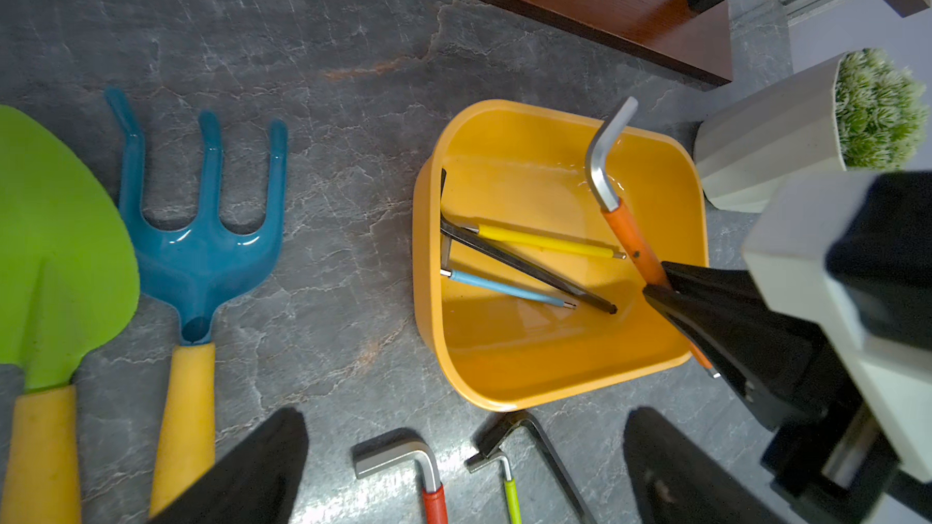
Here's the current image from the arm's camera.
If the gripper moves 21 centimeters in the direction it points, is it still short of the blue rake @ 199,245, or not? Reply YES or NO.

NO.

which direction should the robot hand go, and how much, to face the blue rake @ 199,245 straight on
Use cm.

13.3 left and 0.1 up

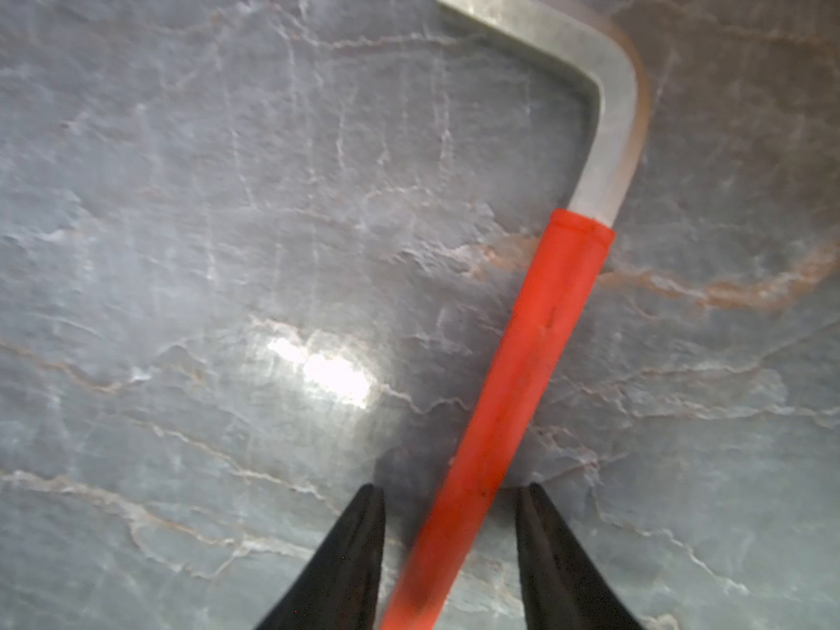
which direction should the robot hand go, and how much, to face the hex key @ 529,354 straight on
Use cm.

1.8 right and 4.5 up

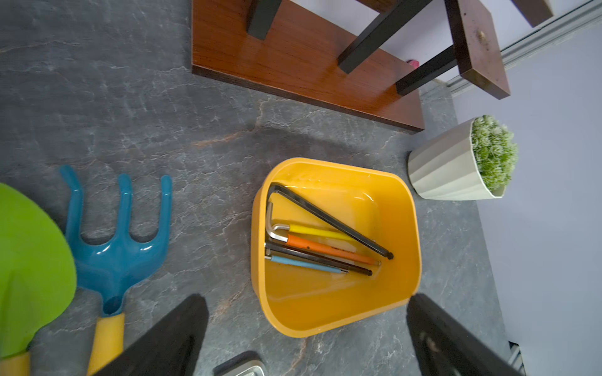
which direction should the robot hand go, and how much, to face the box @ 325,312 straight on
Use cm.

2.4 right and 12.7 down

